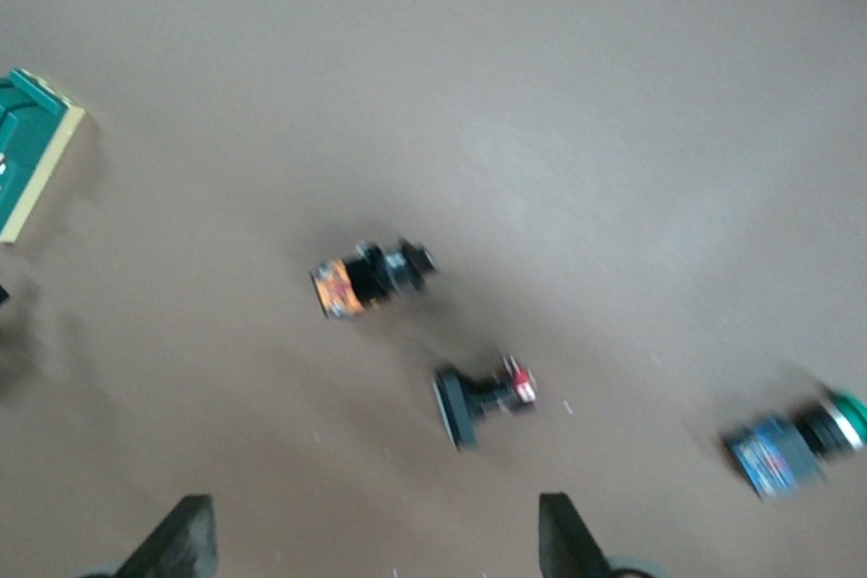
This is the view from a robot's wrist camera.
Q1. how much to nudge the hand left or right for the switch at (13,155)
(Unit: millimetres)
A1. Left 260 millimetres.

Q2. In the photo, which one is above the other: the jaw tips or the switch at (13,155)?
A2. The switch at (13,155).

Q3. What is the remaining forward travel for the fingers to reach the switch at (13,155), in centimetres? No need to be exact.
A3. 23 centimetres.

